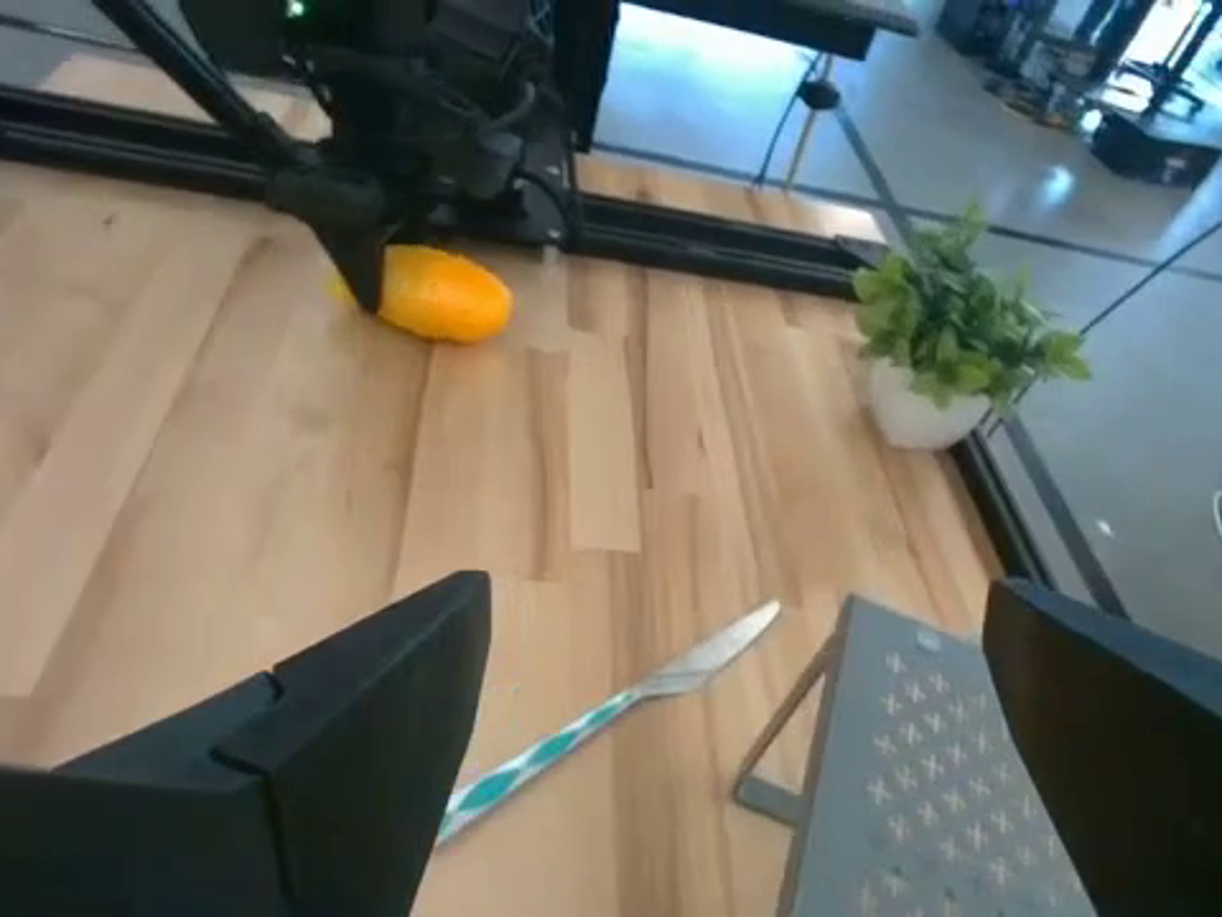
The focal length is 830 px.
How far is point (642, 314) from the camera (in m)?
0.65
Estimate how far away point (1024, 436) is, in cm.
220.0
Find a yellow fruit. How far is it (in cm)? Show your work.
Pixel: (446, 301)
Endpoints: (383, 281), (511, 313)
Span in pixels = sqrt((511 - 383)^2 + (313 - 281)^2) = 132 px
Physical span ≈ 8.5 cm
Distance from the camera = focal length * physical span / span in pixels = 830 * 8.5 / 132 = 53.4 cm
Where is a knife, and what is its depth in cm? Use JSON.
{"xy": [678, 678], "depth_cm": 43.1}
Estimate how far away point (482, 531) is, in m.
0.47
